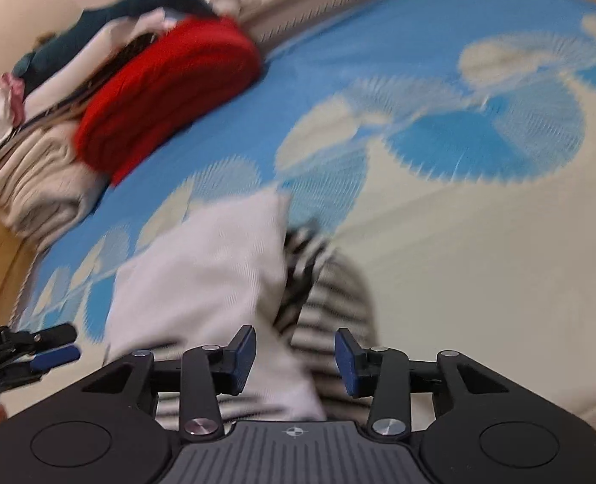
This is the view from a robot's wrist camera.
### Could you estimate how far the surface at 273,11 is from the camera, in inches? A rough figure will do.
The z-distance from the camera to the surface at 273,11 is 37 in.

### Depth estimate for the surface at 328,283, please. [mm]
The surface at 328,283 is at a depth of 200 mm.

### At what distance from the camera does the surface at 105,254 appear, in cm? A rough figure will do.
Measured from the camera, the surface at 105,254 is 60 cm away.

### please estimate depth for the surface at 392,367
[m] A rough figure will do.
From the viewpoint of this photo, the surface at 392,367 is 0.08 m away.

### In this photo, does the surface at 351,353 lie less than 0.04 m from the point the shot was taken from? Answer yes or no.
No.

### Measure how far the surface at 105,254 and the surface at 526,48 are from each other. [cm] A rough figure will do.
The segment joining the surface at 105,254 and the surface at 526,48 has a length of 86 cm.

